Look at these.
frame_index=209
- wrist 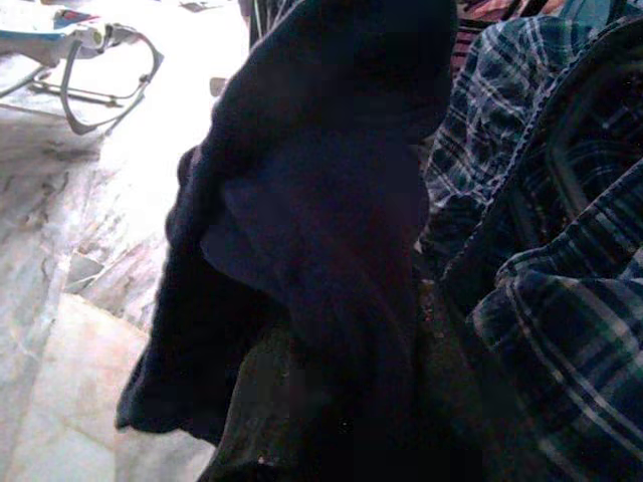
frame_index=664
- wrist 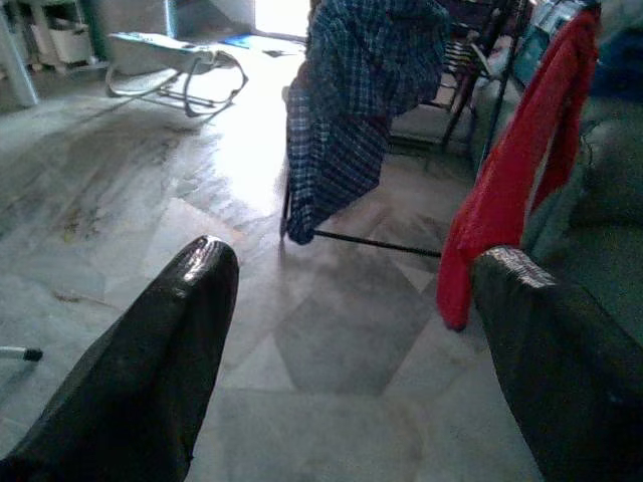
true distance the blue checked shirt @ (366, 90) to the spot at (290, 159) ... 16.4 cm
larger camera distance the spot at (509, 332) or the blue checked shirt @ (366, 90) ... The blue checked shirt @ (366, 90)
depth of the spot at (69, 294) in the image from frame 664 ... 102.9 cm
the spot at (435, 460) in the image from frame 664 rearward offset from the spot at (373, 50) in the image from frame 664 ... 19.9 cm
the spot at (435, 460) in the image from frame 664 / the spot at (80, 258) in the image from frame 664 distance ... 103.5 cm
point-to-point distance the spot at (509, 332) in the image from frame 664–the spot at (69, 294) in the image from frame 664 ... 116.9 cm
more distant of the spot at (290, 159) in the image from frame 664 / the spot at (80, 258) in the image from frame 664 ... The spot at (80, 258) in the image from frame 664
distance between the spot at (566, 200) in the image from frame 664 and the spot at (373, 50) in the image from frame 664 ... 46.9 cm
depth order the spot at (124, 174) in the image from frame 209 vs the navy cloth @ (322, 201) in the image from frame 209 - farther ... The spot at (124, 174) in the image from frame 209
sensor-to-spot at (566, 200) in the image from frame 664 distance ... 77.2 cm
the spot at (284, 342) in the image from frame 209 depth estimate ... 5.9 cm
